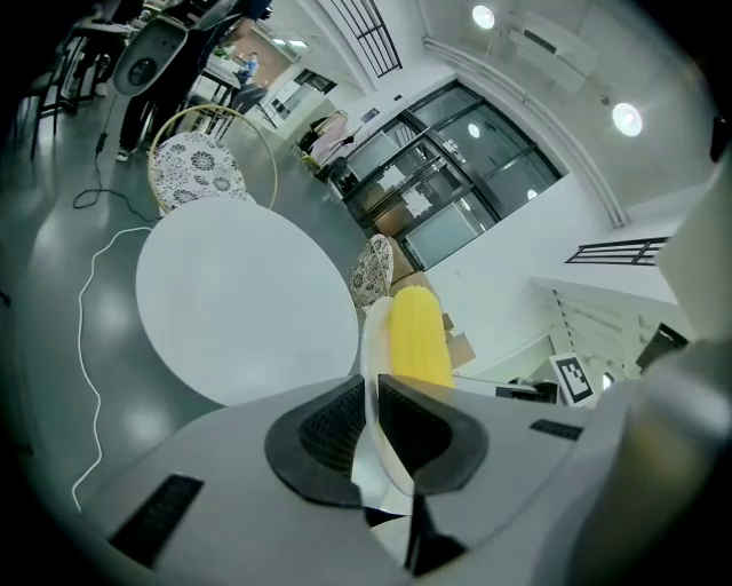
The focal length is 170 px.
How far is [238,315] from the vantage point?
0.238 m

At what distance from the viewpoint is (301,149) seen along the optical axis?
10.705 feet

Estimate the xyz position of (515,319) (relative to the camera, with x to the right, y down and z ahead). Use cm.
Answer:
(284.1, 53.9, 274.3)

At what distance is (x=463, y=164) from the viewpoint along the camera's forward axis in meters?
2.973

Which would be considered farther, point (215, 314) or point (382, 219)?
point (382, 219)

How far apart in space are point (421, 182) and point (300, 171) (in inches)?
101.59

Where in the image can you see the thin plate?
(368, 349)

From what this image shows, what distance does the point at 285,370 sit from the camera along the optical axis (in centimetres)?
25.2

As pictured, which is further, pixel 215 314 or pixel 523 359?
pixel 523 359

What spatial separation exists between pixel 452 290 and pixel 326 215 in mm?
2698

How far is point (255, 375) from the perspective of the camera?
0.208 metres

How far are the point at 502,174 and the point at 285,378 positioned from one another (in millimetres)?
4708

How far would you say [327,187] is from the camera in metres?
3.656

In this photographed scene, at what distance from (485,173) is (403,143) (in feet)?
6.523

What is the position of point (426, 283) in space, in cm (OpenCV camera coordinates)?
(99.8, -15.4, 291.2)

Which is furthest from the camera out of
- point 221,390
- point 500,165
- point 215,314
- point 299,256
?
point 500,165

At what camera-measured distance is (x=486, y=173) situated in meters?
2.843

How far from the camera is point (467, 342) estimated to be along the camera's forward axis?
305.0 cm
